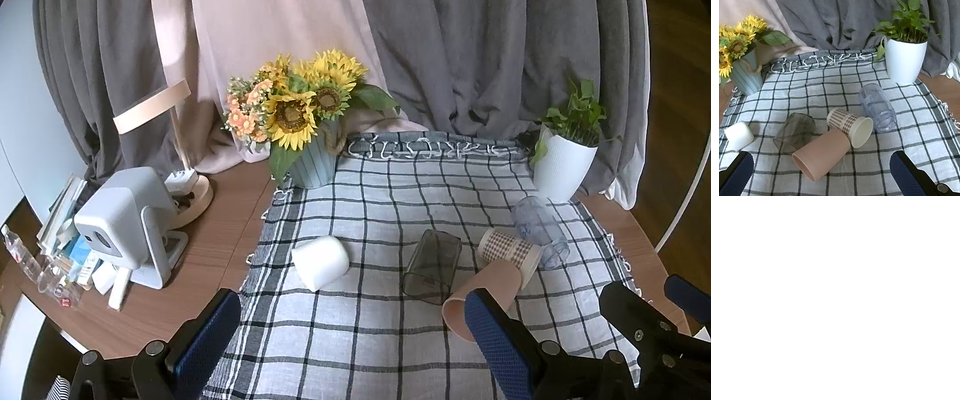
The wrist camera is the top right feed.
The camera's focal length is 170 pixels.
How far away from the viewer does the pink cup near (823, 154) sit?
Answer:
30.4 centimetres
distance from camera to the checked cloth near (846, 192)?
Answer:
29.6 centimetres
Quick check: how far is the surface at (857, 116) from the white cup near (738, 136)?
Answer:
30.1 centimetres
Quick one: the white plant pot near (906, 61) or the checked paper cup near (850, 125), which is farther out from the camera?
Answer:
The white plant pot
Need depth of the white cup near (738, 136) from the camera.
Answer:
36.5 centimetres
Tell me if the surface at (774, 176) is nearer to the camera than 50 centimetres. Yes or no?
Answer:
Yes
